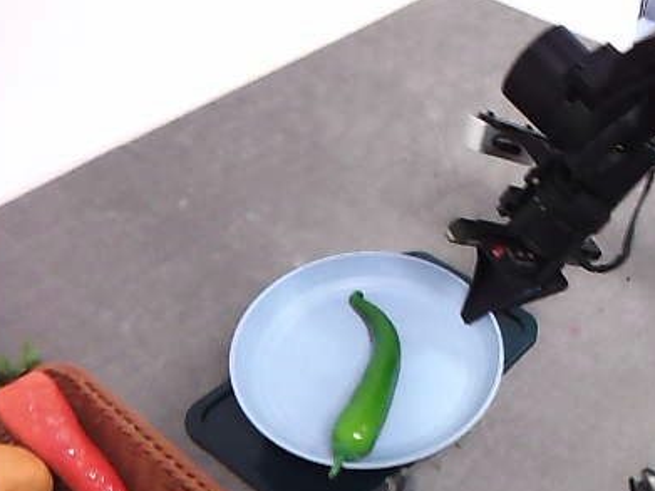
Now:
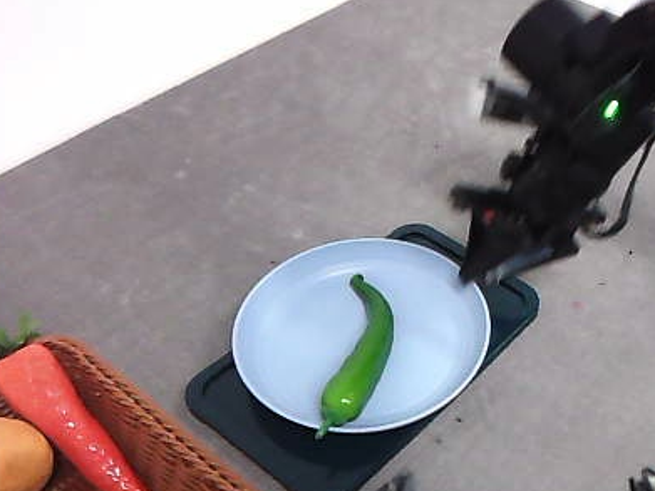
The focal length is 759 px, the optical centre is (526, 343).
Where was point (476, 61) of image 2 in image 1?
[475, 92]
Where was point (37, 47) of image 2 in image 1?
[43, 79]
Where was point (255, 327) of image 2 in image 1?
[252, 349]
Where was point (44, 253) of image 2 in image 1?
[46, 281]
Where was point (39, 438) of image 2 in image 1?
[39, 465]
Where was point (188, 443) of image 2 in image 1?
[188, 470]
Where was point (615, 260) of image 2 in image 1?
[613, 287]
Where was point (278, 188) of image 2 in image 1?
[280, 216]
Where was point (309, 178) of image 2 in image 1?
[310, 206]
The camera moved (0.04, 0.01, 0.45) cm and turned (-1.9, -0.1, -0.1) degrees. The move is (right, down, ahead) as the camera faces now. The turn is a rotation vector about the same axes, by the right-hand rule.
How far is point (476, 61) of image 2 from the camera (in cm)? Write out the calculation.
In image 1: (475, 92)
Lens distortion: small
Corrected for the turn = (475, 92) rotated by (1.9, 0.1, 0.1) degrees = (476, 64)
Shift in y = 64 - 61 = 3 px, too small to triangulate
Estimated depth ≈ 93.3 cm
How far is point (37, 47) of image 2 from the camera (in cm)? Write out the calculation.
In image 1: (43, 79)
Lens distortion: small
Corrected for the turn = (43, 79) rotated by (1.9, 0.1, 0.1) degrees = (39, 50)
Shift in y = 50 - 47 = 3 px, too small to triangulate
Estimated depth ≈ 71.4 cm
